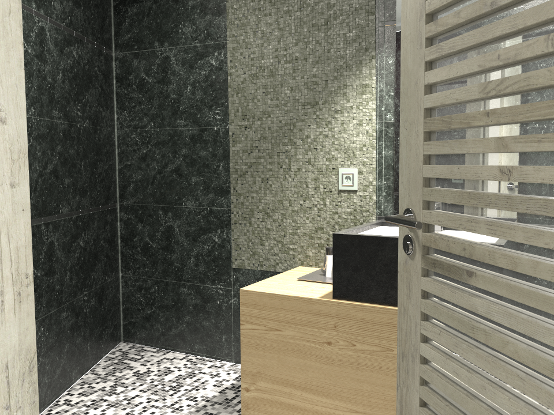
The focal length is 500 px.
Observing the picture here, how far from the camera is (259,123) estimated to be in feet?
10.9

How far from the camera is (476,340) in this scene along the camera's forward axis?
1.22 meters

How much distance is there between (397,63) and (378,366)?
1.62m

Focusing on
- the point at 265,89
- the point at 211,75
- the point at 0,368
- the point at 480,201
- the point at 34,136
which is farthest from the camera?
the point at 211,75

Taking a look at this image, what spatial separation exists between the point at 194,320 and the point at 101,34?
212 cm

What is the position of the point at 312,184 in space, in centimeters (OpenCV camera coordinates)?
(22, -15, 314)

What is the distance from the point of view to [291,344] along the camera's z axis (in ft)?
8.39

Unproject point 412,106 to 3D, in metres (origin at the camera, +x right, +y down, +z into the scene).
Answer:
(0.40, -0.30, 1.46)

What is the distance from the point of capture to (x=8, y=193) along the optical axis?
79cm

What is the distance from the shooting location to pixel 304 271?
309cm

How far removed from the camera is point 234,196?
3.46m

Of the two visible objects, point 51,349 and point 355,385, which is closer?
point 355,385

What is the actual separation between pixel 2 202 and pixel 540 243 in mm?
950

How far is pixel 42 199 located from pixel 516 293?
267cm

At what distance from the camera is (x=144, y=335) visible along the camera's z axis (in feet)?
13.1

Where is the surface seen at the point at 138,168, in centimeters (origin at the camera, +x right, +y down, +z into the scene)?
(-101, -29, 390)

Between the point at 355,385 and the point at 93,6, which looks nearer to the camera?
the point at 355,385

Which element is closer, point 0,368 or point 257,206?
point 0,368

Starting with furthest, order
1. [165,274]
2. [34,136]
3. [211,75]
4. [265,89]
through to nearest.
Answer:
[165,274] > [211,75] > [265,89] > [34,136]

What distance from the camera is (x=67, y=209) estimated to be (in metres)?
3.28

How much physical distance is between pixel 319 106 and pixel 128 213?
5.80 ft

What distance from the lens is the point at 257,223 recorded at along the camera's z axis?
3.38m

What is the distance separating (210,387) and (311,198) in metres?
1.33
